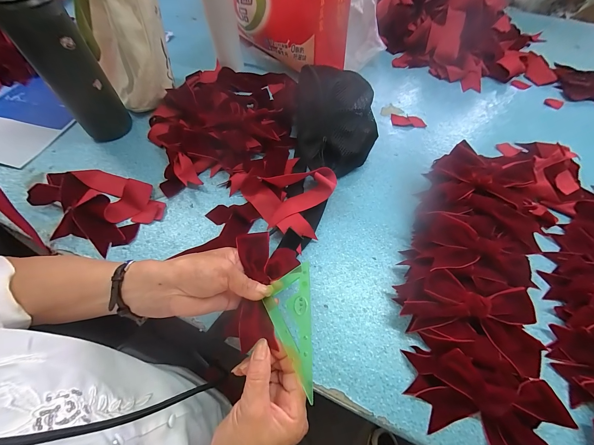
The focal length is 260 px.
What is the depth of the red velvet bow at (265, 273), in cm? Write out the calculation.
Opposite edges: (267, 232), (270, 347)
Physical size ≈ 13.0 cm
Apparent size = sqrt((270 - 267)^2 + (347 - 232)^2) = 115 px
Depth = focal length * physical size / apparent size = 260 * 13.0 / 115 = 29.4 cm
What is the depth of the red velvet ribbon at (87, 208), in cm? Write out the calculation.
Opposite edges: (33, 184), (150, 223)
Physical size ≈ 19.2 cm
Apparent size = sqrt((150 - 33)^2 + (223 - 184)^2) = 123 px
Depth = focal length * physical size / apparent size = 260 * 19.2 / 123 = 40.6 cm
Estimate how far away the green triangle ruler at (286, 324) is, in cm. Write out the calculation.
Opposite edges: (306, 262), (312, 405)
Physical size ≈ 14.7 cm
Apparent size = sqrt((312 - 306)^2 + (405 - 262)^2) = 143 px
Depth = focal length * physical size / apparent size = 260 * 14.7 / 143 = 26.7 cm
